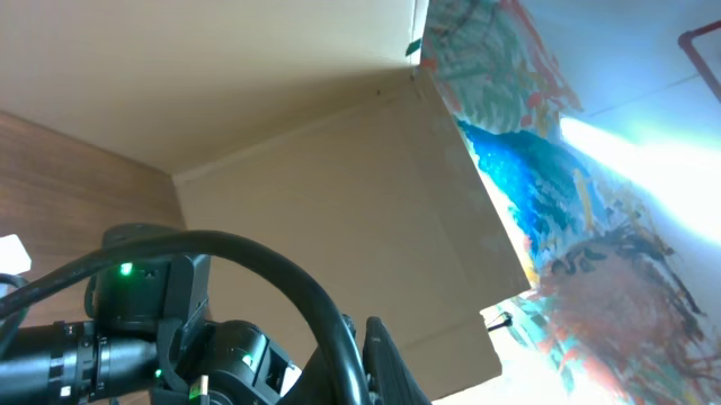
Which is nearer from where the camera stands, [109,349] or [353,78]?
[109,349]

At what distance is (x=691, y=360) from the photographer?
2.081 metres

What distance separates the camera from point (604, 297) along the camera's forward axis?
7.112 ft

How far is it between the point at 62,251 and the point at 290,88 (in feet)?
1.725

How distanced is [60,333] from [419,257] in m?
0.757

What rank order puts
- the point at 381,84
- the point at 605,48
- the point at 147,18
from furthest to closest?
1. the point at 605,48
2. the point at 381,84
3. the point at 147,18

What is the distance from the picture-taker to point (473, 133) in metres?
2.411

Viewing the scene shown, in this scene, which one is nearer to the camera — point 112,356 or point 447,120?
point 112,356

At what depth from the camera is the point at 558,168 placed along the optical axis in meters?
2.338

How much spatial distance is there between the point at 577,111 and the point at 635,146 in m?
0.419

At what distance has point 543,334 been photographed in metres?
2.154

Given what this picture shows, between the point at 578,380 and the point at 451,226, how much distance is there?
1842 mm

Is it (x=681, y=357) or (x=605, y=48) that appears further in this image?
(x=605, y=48)

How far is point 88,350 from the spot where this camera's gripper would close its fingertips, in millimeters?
245

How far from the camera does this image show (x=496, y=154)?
2376 mm

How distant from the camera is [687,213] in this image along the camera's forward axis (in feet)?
7.255

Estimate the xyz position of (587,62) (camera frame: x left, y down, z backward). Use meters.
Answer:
(-1.521, -0.950, -2.431)

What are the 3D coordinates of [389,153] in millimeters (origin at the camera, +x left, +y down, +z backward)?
(-73, -131, -960)

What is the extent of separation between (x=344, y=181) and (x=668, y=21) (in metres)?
2.766

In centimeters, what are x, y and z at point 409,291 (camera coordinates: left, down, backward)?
(-11.9, 21.9, -90.3)

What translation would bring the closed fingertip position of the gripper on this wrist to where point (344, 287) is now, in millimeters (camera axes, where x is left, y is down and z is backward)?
(42, 178, -824)

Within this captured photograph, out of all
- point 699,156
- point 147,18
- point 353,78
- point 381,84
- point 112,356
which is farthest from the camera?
point 699,156

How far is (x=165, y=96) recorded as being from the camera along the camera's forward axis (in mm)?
689

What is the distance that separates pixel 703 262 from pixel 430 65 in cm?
206.9

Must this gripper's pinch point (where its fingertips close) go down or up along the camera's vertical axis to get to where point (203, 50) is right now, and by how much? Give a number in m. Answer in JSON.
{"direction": "up", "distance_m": 0.296}

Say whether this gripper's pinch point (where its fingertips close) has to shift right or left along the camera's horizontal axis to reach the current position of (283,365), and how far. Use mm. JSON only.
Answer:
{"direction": "left", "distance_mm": 64}

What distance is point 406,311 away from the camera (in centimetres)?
89.7
